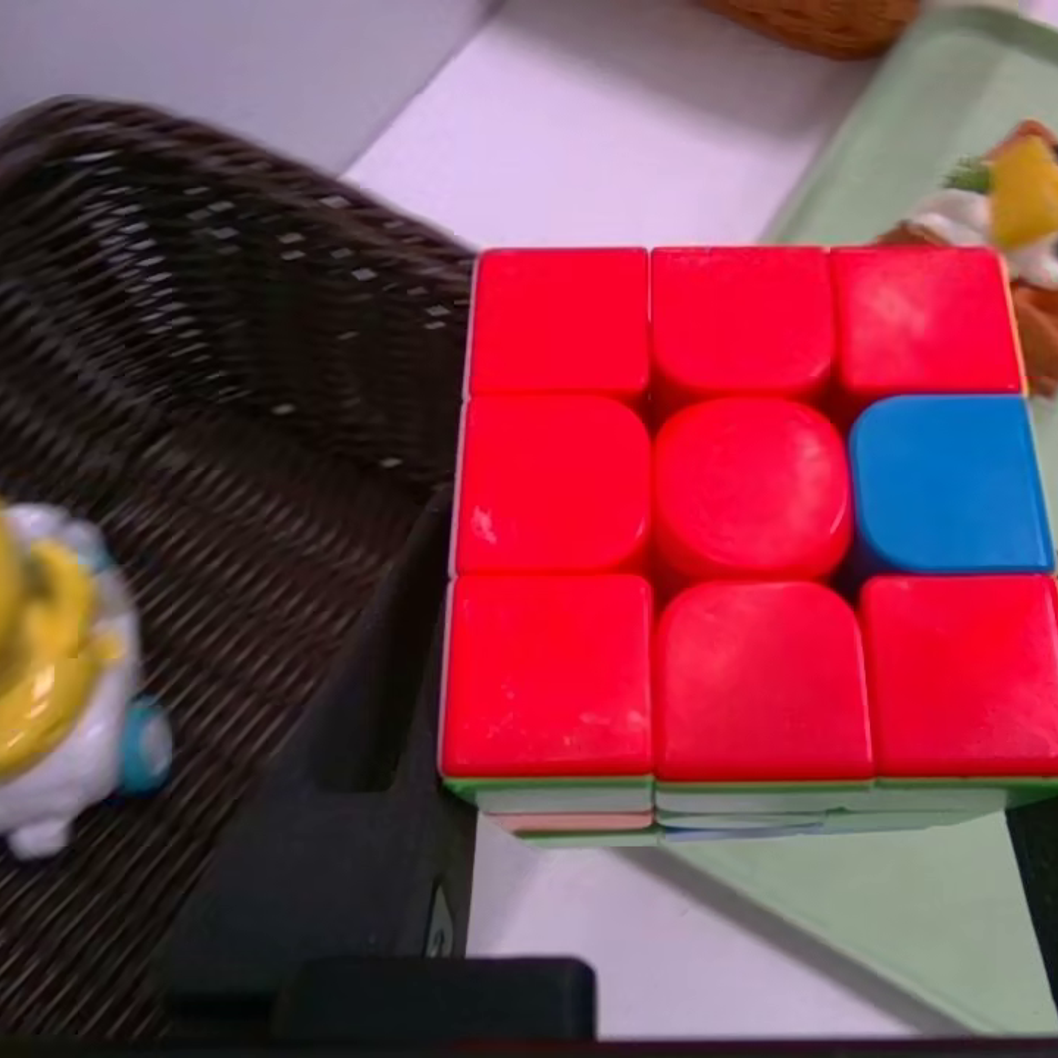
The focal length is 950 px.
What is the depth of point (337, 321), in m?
0.271
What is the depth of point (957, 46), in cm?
41.7
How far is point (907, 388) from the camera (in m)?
0.098
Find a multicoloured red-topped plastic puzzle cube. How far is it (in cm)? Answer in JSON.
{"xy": [763, 659], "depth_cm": 8.6}
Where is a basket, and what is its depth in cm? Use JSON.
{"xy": [135, 321], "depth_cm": 29.1}
